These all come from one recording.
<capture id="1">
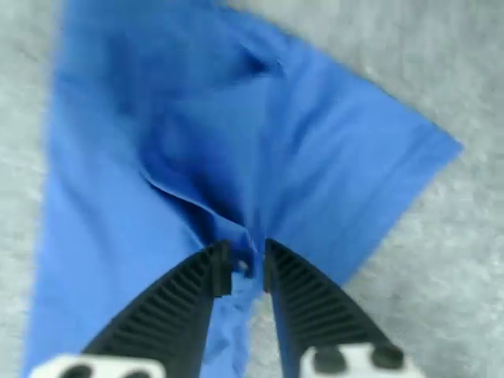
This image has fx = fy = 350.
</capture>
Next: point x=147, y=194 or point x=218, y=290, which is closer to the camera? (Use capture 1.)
point x=218, y=290
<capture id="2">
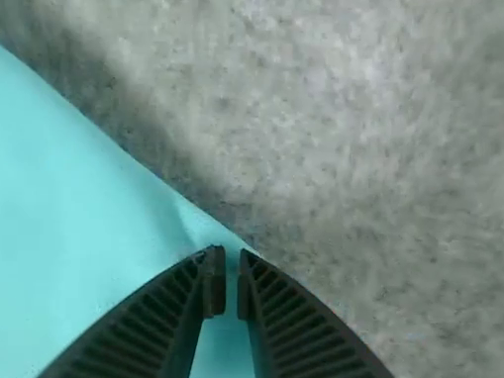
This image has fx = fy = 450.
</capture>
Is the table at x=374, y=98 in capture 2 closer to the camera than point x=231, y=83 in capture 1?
yes
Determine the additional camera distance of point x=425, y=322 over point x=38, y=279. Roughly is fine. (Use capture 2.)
1 inch
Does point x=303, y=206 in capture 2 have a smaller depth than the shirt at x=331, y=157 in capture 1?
yes
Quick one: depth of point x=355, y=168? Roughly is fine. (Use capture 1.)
7 inches
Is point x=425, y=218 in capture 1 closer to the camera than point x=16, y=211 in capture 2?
no
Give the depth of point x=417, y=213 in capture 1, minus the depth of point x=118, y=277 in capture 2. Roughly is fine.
2 inches
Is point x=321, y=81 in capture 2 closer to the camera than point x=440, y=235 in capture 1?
yes
